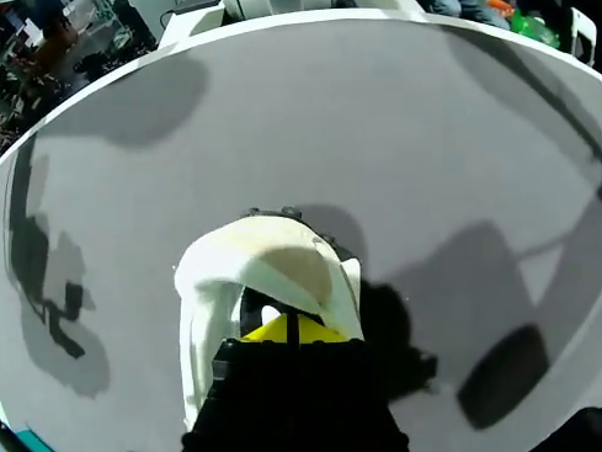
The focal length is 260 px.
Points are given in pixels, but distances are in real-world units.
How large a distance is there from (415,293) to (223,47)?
1.050 ft

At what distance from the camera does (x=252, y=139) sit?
210mm

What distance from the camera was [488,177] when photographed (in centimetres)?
18.2

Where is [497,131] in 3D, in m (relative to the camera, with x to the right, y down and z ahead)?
(0.194, -0.092, 0.190)

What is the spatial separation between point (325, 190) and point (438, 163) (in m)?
0.098

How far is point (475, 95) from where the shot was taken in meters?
0.200

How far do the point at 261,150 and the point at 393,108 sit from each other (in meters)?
0.121

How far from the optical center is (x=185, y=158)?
8.41 inches

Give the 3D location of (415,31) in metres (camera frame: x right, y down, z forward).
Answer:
(0.138, -0.233, 0.226)

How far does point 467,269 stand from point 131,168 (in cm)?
31.8

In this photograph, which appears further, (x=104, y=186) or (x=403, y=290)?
(x=104, y=186)

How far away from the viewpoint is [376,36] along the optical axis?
0.227m

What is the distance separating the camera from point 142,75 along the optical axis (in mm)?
253

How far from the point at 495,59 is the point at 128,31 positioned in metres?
2.157

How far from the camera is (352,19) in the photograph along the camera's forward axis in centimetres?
23.8

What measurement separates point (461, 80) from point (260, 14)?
1.706 ft

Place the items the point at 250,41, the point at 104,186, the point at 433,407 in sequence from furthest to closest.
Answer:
the point at 250,41 > the point at 104,186 > the point at 433,407

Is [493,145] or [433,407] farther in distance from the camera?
[493,145]

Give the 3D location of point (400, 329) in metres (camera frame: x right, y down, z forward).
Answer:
(0.071, 0.075, 0.167)

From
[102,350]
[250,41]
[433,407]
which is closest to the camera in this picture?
[433,407]

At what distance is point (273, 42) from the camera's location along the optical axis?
9.32 inches

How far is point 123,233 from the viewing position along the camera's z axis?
0.205m
